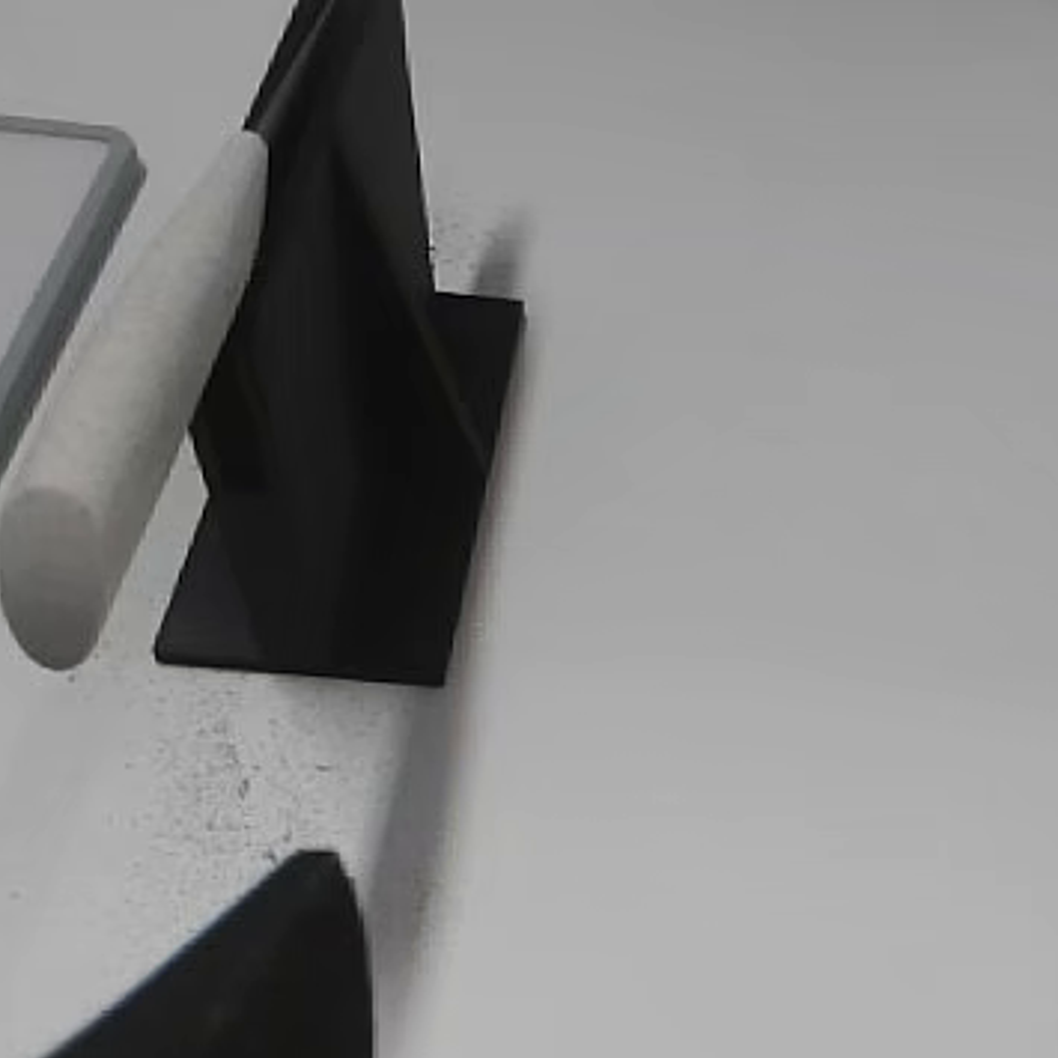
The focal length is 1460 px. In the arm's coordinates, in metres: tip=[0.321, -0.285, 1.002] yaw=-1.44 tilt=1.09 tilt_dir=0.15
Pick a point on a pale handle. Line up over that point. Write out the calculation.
Pale handle: pixel (99, 457)
Spot straight below the gripper: below the image
Error right in the image ≈ -0.105 m
Error up in the image ≈ 0.124 m
Image right, in the arm's axes = (cos(yaw), sin(yaw)) = (cos(-1.44), sin(-1.44)) = (0.130, -0.991)
Image up, in the arm's axes = (-sin(yaw), cos(yaw)) = (0.991, 0.130)
Move = error right * image right + error up * image up = -0.105 * (0.130, -0.991) + 0.124 * (0.991, 0.130) = (0.109, 0.120) m
New position = tip + move = (0.321, -0.285) + (0.109, 0.120) = (0.430, -0.165) m
Length of the move = sqrt(0.109^2 + 0.120^2) = 0.162 m
Lined up before moving (within 0.02 m)? 0.162 >= 0.02, so no
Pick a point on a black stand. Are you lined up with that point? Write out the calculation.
Black stand: pixel (344, 430)
Spot straight below the gripper: below the image
Error right in the image ≈ -0.100 m
Error up in the image ≈ 0.227 m
Image right, in the arm's axes = (cos(yaw), sin(yaw)) = (cos(-1.44), sin(-1.44)) = (0.130, -0.991)
Image up, in the arm's axes = (-sin(yaw), cos(yaw)) = (0.991, 0.130)
Move = error right * image right + error up * image up = -0.100 * (0.130, -0.991) + 0.227 * (0.991, 0.130) = (0.212, 0.129) m
New position = tip + move = (0.321, -0.285) + (0.212, 0.129) = (0.533, -0.156) m
Length of the move = sqrt(0.212^2 + 0.129^2) = 0.248 m
Lined up (within 0.02 m)? 0.248 >= 0.02, so no
